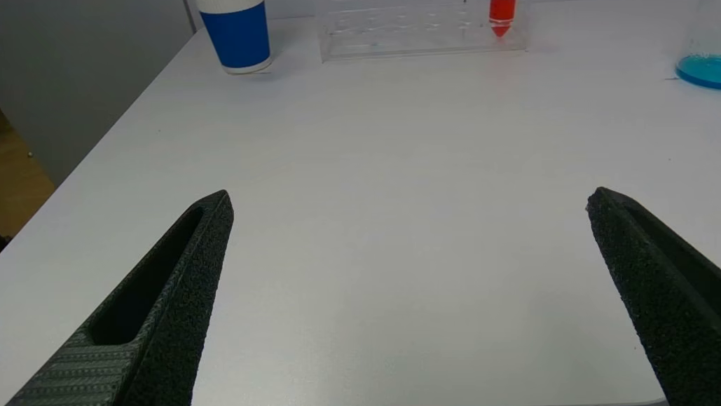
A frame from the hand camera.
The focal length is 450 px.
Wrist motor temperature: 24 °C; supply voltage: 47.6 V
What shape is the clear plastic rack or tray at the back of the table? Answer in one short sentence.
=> It is rectangular.
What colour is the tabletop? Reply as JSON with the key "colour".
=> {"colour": "white"}
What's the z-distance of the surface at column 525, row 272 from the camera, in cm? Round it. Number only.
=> 27
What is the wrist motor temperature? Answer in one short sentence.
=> The wrist motor temperature is 24 °C.
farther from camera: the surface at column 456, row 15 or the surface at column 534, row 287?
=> surface at column 456, row 15
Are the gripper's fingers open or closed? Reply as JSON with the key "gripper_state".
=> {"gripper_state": "open"}
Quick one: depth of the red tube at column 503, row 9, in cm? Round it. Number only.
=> 50
